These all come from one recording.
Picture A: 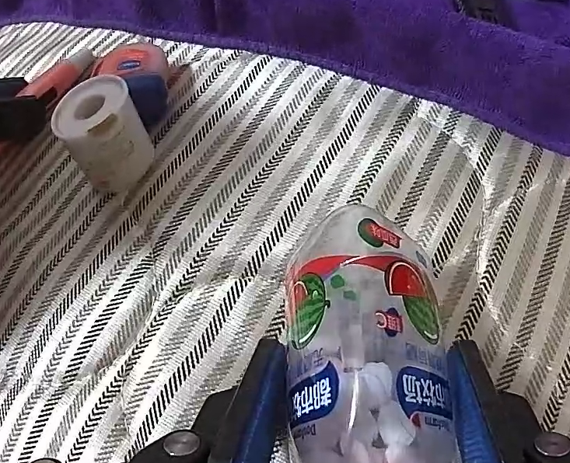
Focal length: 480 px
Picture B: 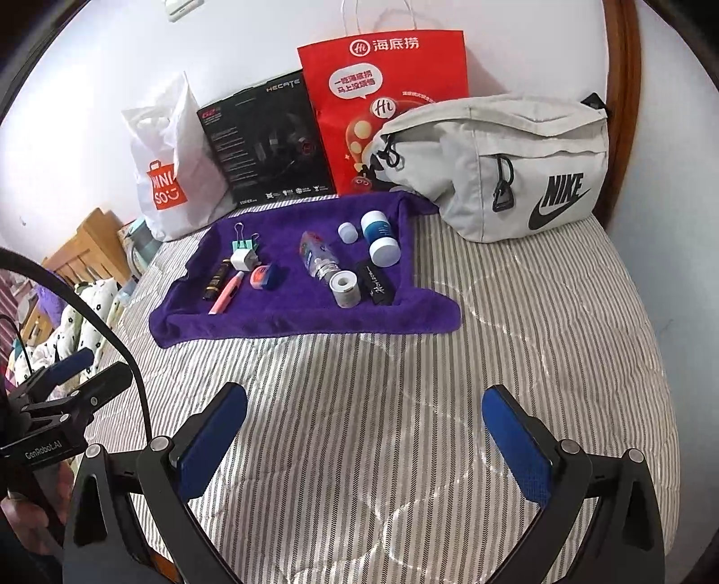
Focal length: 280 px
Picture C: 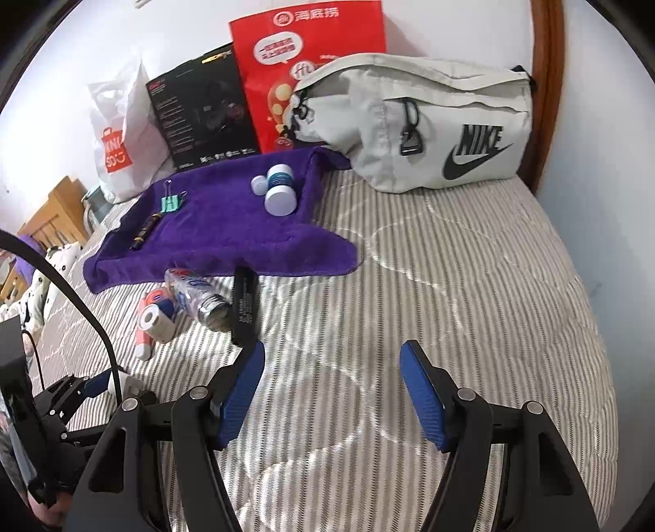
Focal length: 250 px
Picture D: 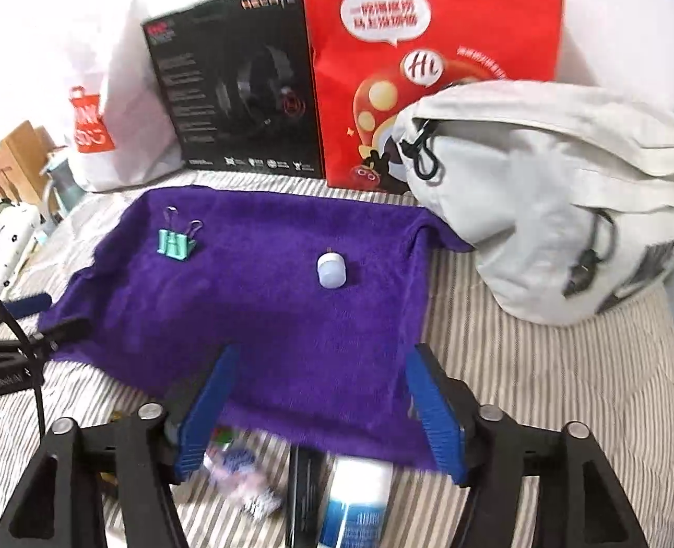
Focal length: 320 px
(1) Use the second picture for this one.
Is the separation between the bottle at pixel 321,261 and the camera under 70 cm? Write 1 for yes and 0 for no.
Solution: 1
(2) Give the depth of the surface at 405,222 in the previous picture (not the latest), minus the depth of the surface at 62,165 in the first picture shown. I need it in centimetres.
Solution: 9.8 cm
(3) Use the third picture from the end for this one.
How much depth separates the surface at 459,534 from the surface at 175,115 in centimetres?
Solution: 16.8 cm
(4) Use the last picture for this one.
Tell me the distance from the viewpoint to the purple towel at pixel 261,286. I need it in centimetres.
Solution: 28.4 cm
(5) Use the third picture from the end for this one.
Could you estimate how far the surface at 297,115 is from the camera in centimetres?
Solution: 34.9 cm
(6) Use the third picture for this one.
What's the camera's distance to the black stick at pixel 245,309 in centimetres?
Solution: 20.8 cm
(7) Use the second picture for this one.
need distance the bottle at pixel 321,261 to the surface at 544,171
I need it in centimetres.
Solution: 29.7 cm
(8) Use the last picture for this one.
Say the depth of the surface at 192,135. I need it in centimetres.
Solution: 37.0 cm
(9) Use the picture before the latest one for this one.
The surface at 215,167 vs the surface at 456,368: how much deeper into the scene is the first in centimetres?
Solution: 18.6 cm
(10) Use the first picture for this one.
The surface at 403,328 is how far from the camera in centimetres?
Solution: 10.0 cm
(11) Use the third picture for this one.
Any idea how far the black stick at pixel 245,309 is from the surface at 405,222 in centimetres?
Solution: 19.5 cm
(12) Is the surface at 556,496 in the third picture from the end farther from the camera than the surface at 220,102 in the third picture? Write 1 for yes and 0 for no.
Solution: 0
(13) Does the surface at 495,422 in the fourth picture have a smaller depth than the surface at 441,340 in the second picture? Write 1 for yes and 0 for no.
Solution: 1
